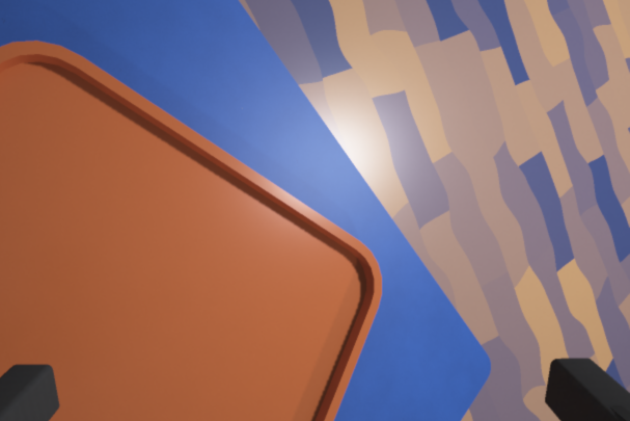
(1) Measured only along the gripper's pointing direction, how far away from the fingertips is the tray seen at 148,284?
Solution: 15.0 cm
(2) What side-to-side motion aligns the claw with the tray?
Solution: left: 8.5 cm
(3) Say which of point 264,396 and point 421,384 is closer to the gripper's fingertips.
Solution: point 264,396
